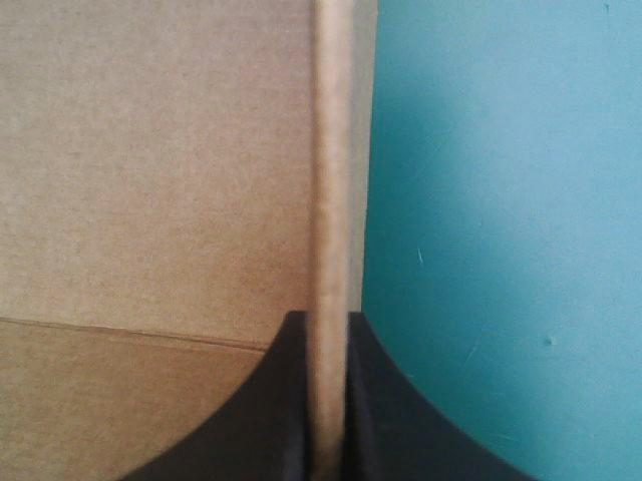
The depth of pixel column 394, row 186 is 28.2 cm.
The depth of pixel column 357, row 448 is 7.1 cm.
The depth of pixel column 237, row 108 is 16.3 cm.
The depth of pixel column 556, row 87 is 26.0 cm.
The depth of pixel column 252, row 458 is 6.3 cm.
